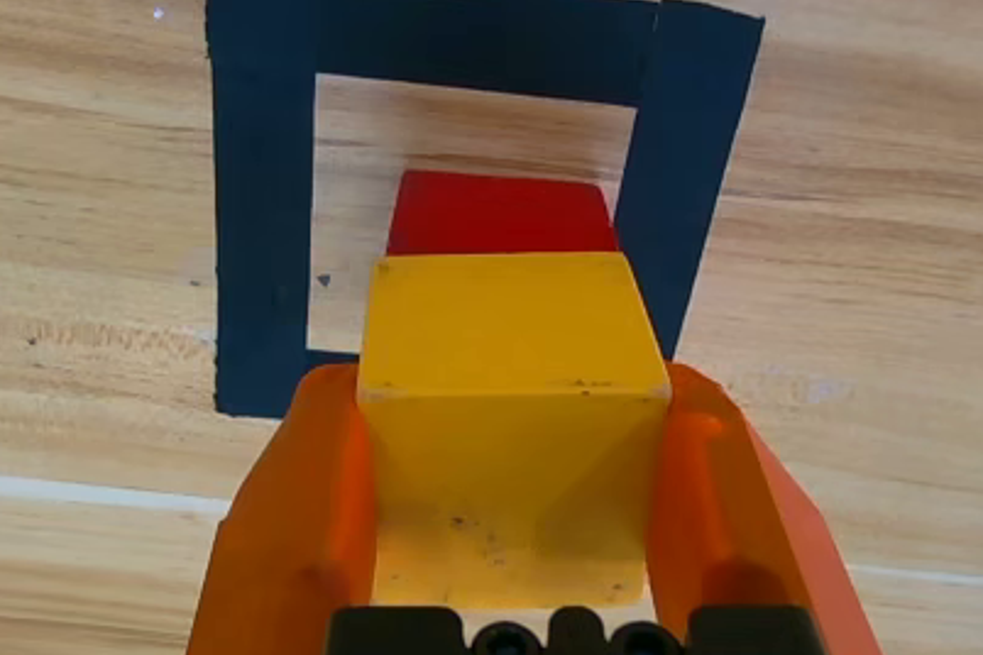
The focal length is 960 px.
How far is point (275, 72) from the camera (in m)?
0.18
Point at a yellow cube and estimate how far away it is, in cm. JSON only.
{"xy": [512, 375], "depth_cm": 12.9}
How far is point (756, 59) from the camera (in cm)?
18.0
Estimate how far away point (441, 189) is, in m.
0.18
